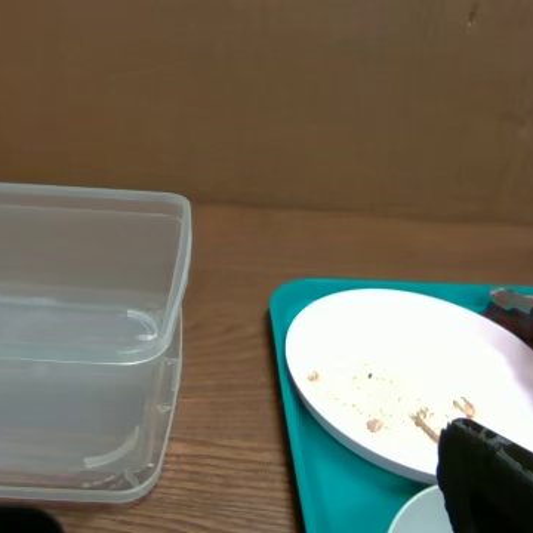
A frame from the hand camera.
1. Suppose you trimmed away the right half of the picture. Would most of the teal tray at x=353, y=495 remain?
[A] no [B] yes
[A] no
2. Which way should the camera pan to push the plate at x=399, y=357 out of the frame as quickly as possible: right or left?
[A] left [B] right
[A] left
